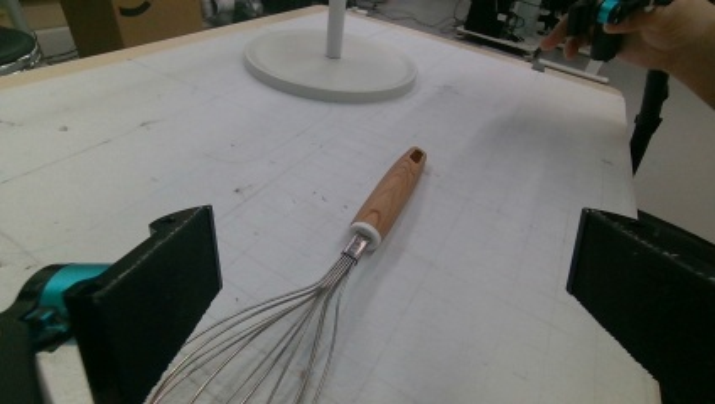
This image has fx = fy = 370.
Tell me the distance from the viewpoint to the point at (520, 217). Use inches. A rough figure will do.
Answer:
About 11 inches.
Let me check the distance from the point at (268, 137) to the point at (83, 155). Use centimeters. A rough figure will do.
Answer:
Best guess: 13 centimeters.
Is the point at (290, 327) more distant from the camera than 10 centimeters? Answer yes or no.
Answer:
yes
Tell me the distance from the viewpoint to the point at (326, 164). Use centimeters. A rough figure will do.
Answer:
29 centimeters from the camera.
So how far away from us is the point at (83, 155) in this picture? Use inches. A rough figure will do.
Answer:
That's 10 inches.
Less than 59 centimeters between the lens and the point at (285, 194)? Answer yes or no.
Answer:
yes
